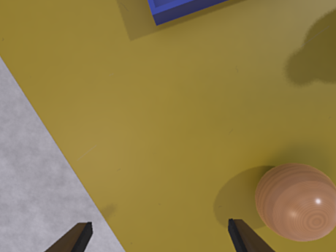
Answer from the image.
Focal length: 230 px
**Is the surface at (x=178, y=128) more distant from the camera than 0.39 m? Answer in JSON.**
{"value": false}

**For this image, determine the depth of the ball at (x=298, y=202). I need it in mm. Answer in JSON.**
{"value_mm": 165}

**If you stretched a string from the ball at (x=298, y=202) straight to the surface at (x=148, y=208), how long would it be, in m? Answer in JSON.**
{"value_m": 0.143}

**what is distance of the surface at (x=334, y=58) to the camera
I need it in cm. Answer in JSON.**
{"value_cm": 20.6}

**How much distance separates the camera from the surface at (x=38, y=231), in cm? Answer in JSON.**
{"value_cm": 130.3}

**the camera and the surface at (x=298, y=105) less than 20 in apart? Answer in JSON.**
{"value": true}

